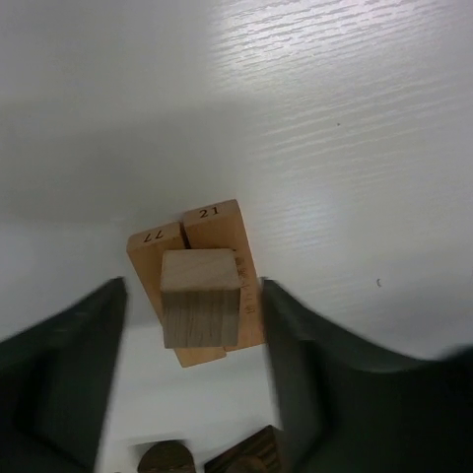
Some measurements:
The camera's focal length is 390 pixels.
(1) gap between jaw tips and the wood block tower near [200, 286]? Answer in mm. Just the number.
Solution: 10
